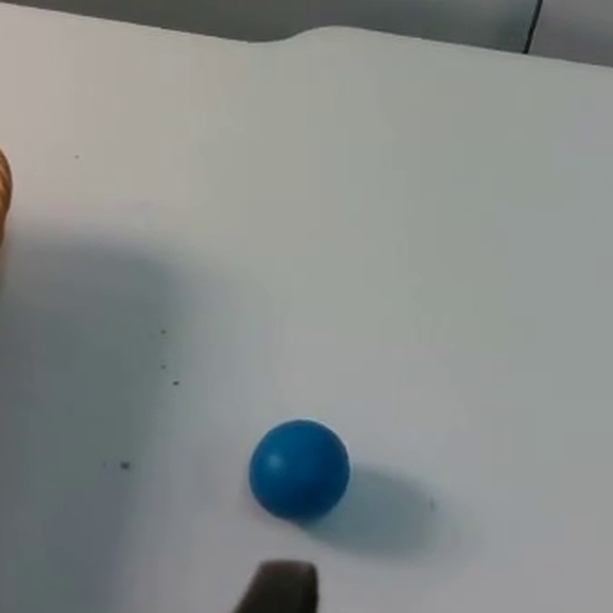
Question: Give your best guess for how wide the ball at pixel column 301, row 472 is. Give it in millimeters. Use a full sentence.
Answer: For the ball at pixel column 301, row 472, the width is 42 mm.

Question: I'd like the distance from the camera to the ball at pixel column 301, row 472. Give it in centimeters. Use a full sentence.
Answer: Along the camera's viewing axis, the ball at pixel column 301, row 472 is 45.5 cm out.

